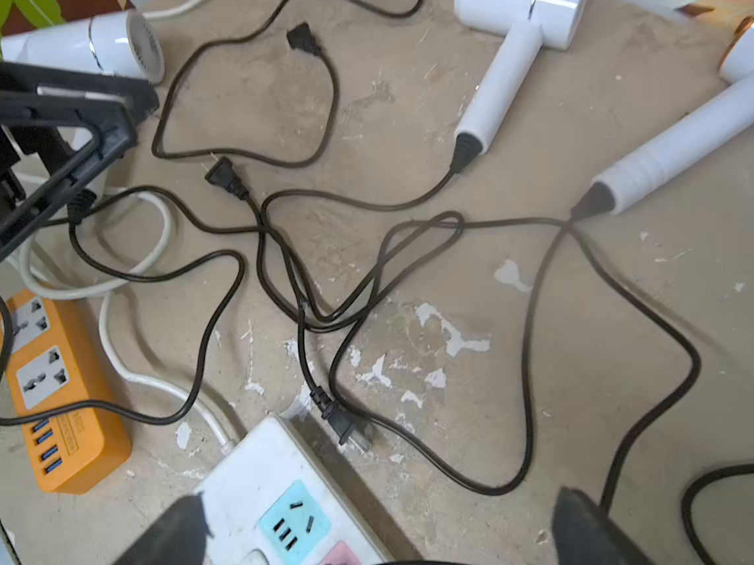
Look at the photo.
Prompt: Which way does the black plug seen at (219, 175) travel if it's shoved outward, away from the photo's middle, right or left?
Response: left

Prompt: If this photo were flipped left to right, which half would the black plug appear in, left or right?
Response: right

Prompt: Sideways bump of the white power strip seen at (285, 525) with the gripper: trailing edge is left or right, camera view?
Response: right

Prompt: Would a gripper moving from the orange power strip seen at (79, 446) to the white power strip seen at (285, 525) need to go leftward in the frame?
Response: no

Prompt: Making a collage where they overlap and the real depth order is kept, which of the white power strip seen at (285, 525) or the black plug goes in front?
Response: the white power strip

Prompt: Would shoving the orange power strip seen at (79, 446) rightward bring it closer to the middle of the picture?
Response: yes

